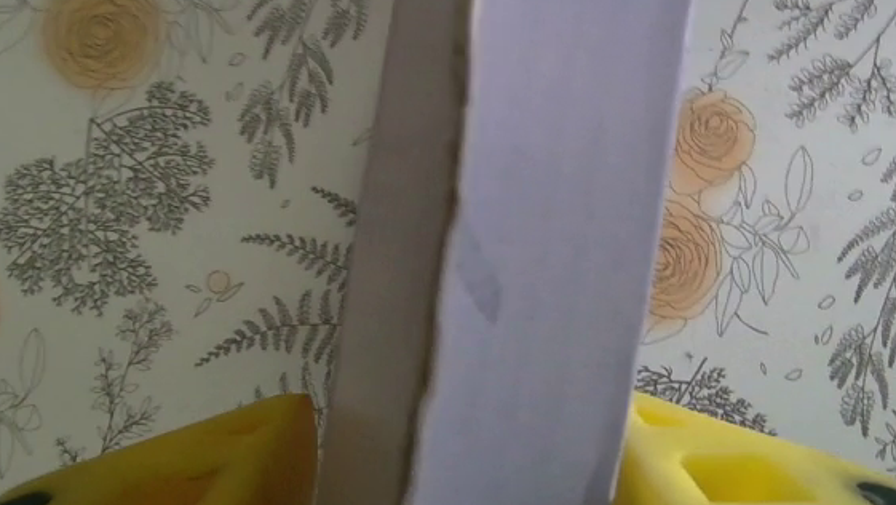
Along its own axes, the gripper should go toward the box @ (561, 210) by 1.1 centimeters to the right and 4.1 centimeters up.
